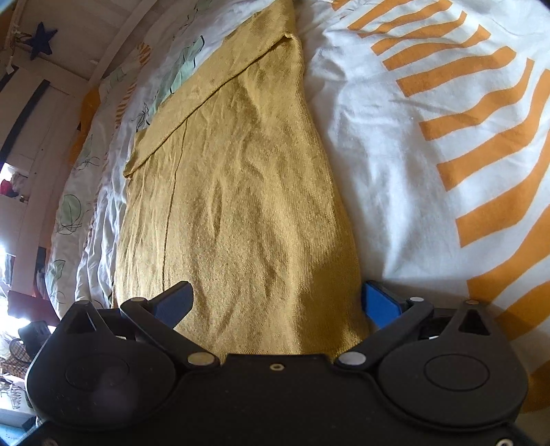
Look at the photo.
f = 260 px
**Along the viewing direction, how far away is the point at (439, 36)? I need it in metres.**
0.124m

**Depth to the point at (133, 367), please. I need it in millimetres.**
47mm

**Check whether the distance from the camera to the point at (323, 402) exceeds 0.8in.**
Yes

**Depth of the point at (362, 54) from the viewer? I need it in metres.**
0.165m

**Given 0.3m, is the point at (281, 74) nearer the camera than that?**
Yes

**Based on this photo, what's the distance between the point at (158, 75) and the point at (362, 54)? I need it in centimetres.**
72.4cm

